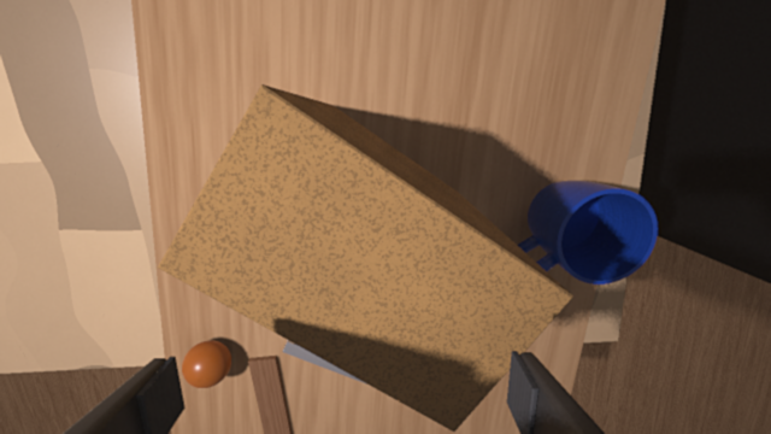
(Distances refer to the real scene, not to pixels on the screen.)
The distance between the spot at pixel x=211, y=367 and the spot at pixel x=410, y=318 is 25.7 cm.
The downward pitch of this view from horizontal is 75 deg.
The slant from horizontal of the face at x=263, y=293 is 0 deg.
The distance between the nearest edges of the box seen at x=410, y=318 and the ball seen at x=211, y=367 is 15.9 cm.
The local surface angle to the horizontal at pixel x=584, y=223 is 0 deg.
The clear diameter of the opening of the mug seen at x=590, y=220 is 6.5 cm.
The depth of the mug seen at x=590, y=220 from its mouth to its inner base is 5.8 cm.
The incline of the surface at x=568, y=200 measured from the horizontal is 89 deg.
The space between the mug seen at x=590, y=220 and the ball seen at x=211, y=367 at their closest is 24.8 cm.
